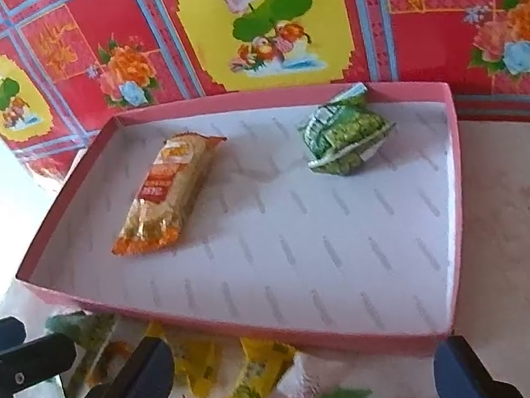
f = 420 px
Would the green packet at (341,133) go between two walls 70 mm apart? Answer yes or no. yes
